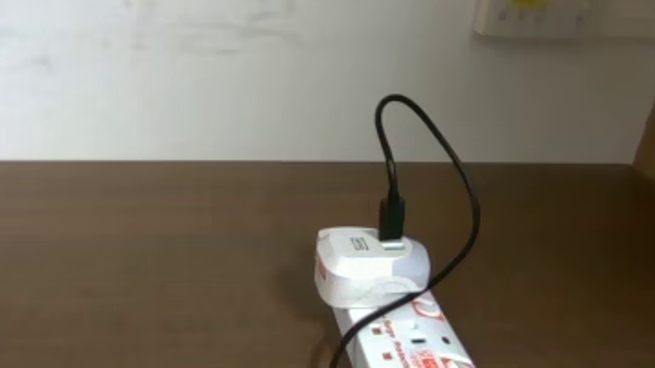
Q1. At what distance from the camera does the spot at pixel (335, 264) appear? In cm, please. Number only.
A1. 36.5

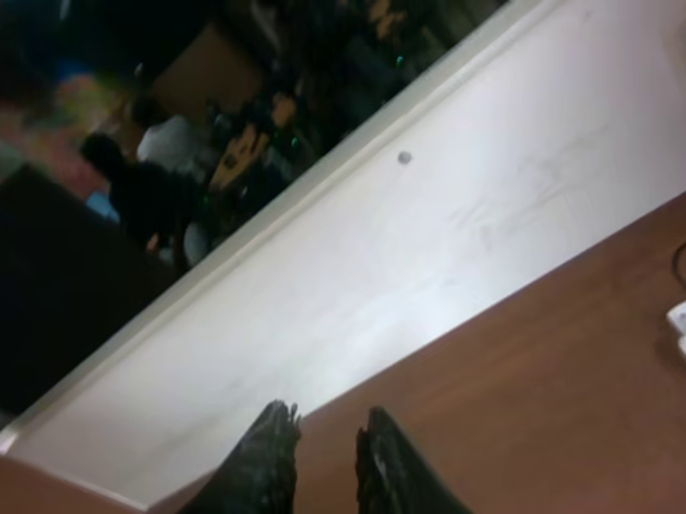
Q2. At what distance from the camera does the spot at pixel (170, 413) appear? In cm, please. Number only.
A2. 95.1

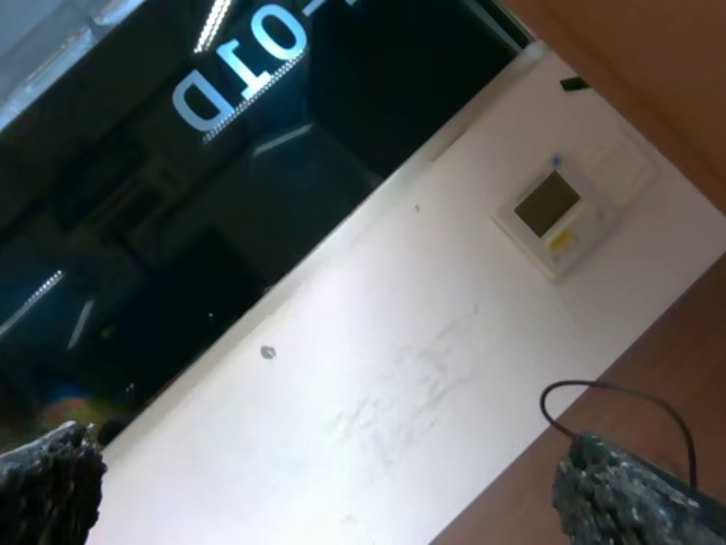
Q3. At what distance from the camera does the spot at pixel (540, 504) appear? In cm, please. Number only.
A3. 56.2

